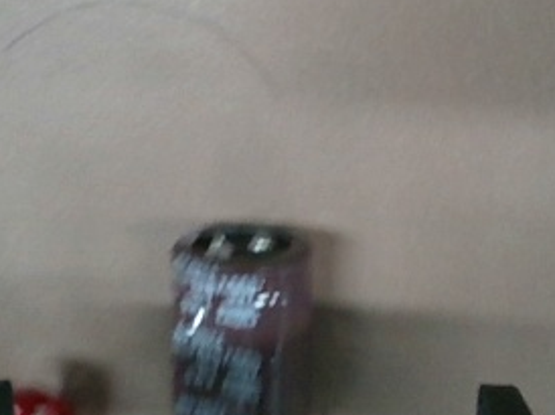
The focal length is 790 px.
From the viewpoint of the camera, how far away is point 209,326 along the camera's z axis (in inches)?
6.34

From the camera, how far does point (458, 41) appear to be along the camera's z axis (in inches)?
6.43

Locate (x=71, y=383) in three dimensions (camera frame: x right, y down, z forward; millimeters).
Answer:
(-52, 44, 203)

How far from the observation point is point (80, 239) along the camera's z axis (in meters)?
0.191

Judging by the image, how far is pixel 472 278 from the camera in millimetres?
178

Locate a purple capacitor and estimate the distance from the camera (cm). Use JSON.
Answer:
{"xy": [242, 377], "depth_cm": 16.2}

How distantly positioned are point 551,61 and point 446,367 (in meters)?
0.074

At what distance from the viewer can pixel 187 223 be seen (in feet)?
0.609

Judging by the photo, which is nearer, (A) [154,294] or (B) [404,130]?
(B) [404,130]

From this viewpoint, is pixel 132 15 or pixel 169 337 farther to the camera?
pixel 169 337

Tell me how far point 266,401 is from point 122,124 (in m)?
0.070

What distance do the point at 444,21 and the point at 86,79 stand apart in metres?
0.082

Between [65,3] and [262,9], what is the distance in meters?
0.045

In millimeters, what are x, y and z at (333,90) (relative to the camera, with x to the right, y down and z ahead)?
(12, -26, 171)

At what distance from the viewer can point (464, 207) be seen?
6.82 inches

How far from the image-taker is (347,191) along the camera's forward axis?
177 mm

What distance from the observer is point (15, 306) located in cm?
19.9

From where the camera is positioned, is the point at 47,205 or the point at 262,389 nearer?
the point at 262,389
